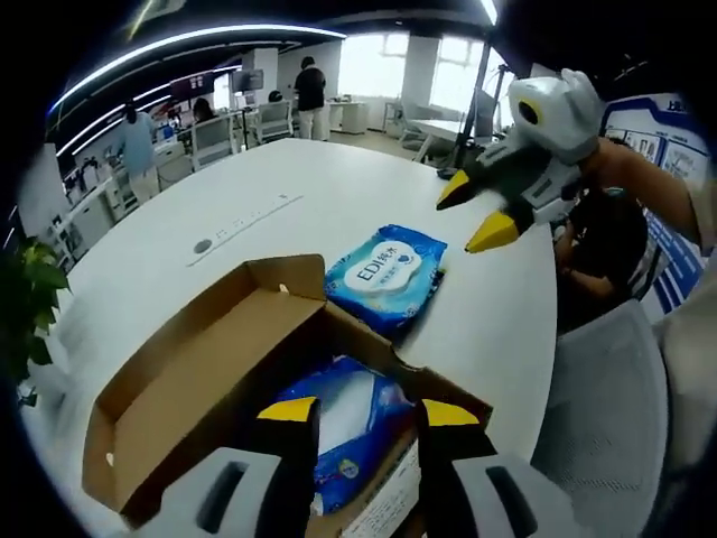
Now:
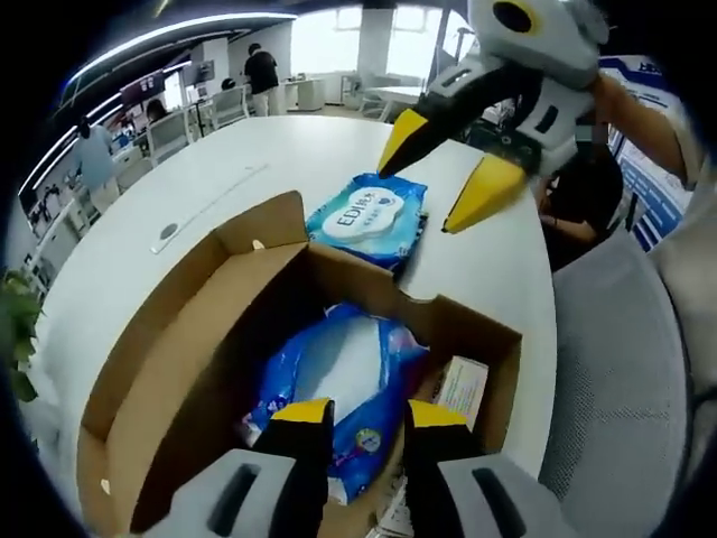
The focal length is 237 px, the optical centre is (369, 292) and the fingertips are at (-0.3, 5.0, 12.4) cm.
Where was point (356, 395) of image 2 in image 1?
[345, 433]
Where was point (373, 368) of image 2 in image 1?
[364, 413]
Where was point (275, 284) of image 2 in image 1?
[291, 336]
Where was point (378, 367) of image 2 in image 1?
[367, 413]
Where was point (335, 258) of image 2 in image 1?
[346, 322]
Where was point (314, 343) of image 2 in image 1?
[318, 387]
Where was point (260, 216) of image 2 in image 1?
[287, 266]
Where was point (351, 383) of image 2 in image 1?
[343, 423]
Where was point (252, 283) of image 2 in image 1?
[274, 329]
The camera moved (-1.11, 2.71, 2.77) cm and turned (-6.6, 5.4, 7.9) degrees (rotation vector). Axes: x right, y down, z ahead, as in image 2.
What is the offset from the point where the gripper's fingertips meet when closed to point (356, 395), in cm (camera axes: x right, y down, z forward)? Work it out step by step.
Same point in image 1: (345, 433)
Lens distortion: large, but it mostly cancels out here
With the camera's turn undone = (345, 433) rotated by (6.6, -5.4, -7.9) degrees = (341, 403)
Parallax in x = 341 − 356 = -15 px
Pixels from centre = 341 − 369 = -28 px
Depth = (focal length × move right − pixels from centre × move ahead) / parallax = (237 × (-1.11) − (-28) × 2.77) / (-15) = (-263.07 − (-77.56)) / (-15) = -185.51 / (-15) = 12.4 cm
Right of the camera ≈ -0.7 cm
Down from the camera ≈ 5.8 cm
From the fingertips = (right, down, depth) − fingertips = (-0.7, 5.8, 12.4) − (-0.3, 5.0, 12.4) = (-0.4, 0.8, 0.0) cm
Between the fingers? yes
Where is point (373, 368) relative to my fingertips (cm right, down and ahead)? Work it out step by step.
Same point in image 1: (364, 413)
Lens distortion: small
With the camera's turn undone = (364, 413) rotated by (6.6, -5.4, -7.9) degrees = (357, 382)
Parallax in x = 357 − 373 = -16 px
Pixels from centre = 357 − 369 = -12 px
Depth = (focal length × move right − pixels from centre × move ahead) / parallax = (237 × (-1.11) − (-12) × 2.77) / (-16) = (-263.07 − (-33.24)) / (-16) = -229.83 / (-16) = 14.4 cm
Right of the camera ≈ 0.3 cm
Down from the camera ≈ 4.8 cm
From the fingertips = (right, down, depth) − fingertips = (0.3, 4.8, 14.4) − (-0.3, 5.0, 12.4) = (0.6, -0.2, 2.0) cm
Between the fingers? no
